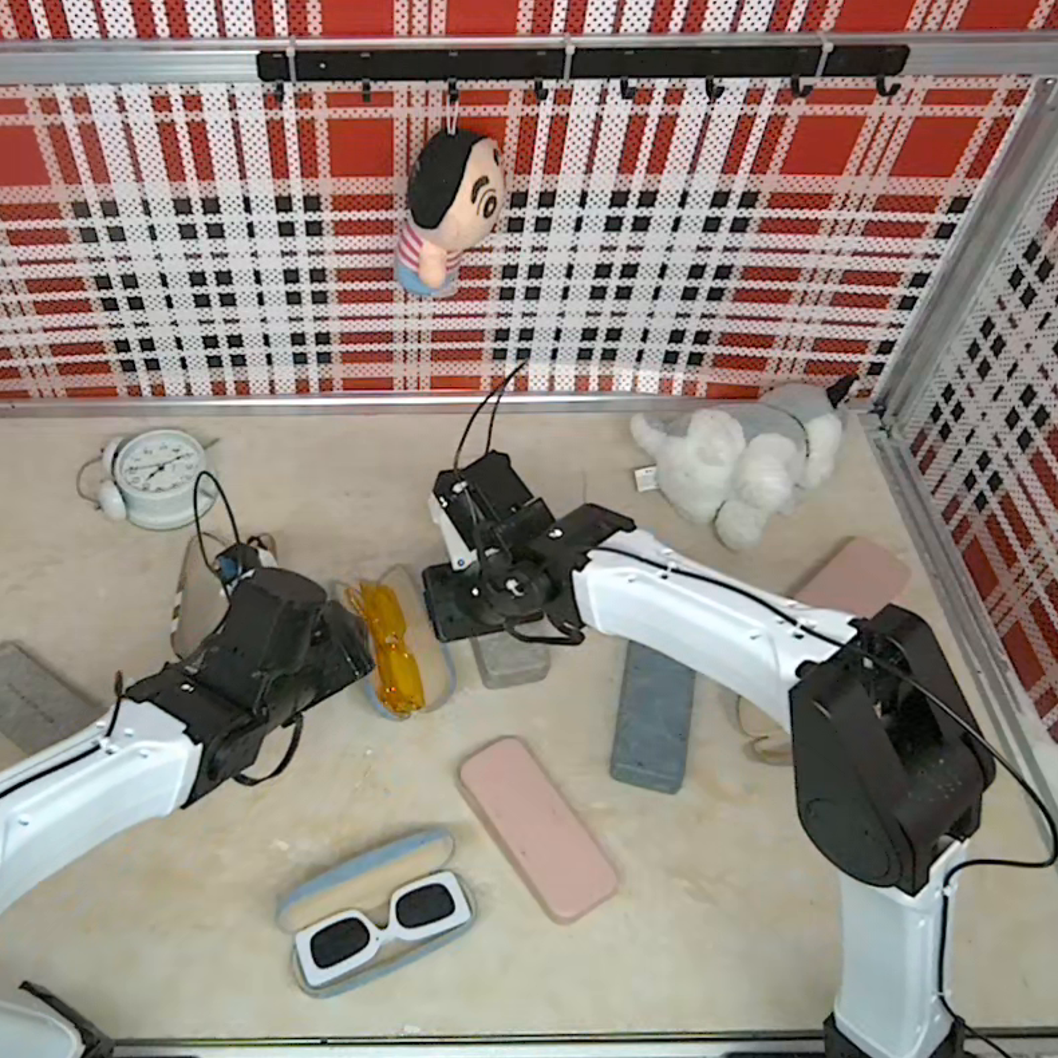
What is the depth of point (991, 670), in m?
1.05
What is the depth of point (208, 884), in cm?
86.4
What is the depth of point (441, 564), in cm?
84.5
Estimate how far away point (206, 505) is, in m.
1.12
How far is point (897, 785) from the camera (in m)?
0.51
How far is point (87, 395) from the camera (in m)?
1.29
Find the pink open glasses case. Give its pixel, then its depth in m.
(555, 851), 0.858 m
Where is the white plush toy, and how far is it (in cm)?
(710, 468), 105.2 cm
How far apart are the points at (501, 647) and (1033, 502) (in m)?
0.58
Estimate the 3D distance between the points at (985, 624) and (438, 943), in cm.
71.7
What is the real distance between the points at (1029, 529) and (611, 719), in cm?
49.1
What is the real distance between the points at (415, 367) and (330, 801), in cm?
58.6
